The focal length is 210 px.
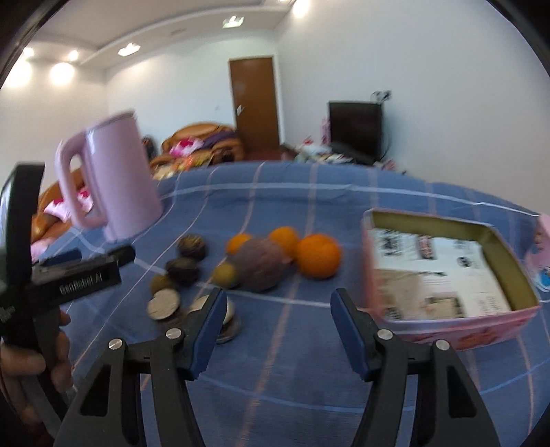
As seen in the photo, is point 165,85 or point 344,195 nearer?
point 344,195

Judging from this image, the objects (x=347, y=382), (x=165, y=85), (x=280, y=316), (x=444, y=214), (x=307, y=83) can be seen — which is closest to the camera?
(x=347, y=382)

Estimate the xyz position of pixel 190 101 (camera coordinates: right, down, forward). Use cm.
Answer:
(-166.6, -258.3, 318.9)

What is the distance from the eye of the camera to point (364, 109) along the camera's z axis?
4.149ft

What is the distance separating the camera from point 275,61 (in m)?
3.123

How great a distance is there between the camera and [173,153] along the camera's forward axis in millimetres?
2897

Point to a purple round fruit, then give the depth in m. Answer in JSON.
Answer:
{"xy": [262, 265], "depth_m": 0.177}

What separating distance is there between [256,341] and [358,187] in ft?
0.767

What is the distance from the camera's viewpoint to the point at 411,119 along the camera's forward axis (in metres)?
1.018

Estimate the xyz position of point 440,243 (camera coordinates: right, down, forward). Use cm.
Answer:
(21.3, 0.9, 21.5)

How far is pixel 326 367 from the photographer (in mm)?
130

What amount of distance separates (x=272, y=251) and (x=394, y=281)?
0.128 meters

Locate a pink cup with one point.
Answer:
(543,254)

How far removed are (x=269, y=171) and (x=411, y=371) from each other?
314mm

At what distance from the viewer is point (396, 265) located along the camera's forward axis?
0.207 m

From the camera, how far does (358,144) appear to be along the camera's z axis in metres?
1.492

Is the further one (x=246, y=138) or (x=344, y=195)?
(x=246, y=138)

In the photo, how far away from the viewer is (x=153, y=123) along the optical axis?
3.169 m

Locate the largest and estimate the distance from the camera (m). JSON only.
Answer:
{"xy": [318, 255], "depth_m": 0.192}

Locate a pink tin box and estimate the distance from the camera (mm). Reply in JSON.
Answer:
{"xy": [450, 311], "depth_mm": 143}

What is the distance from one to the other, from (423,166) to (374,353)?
4.682ft
